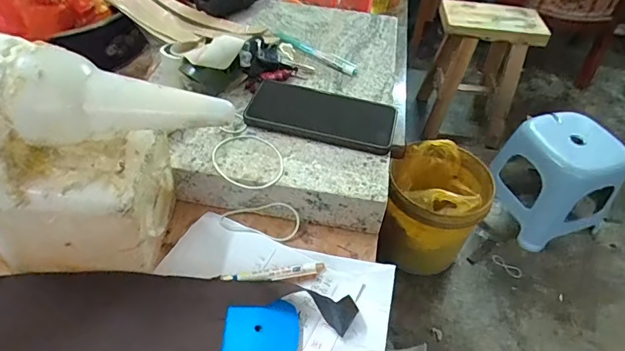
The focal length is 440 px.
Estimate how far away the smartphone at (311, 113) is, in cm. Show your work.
Opposite edges: (250, 101), (393, 132)
Physical size across the view: about 16.5 cm
Size in the image = sqrt((393 - 250)^2 + (132 - 101)^2) = 146 px
Depth = focal length * physical size / size in the image = 440 * 16.5 / 146 = 49.7 cm
